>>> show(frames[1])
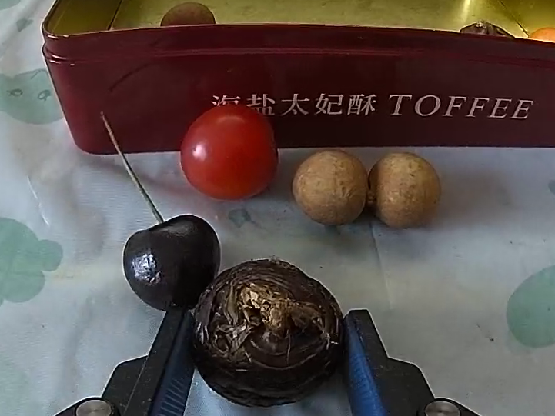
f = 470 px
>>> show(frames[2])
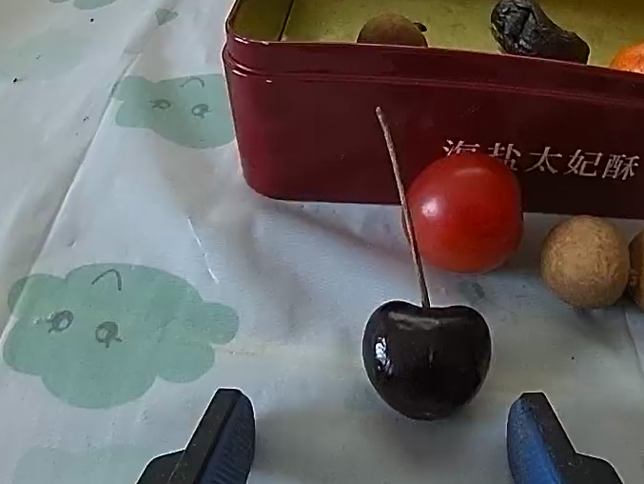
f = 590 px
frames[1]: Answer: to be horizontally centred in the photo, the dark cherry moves right.
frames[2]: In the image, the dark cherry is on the right.
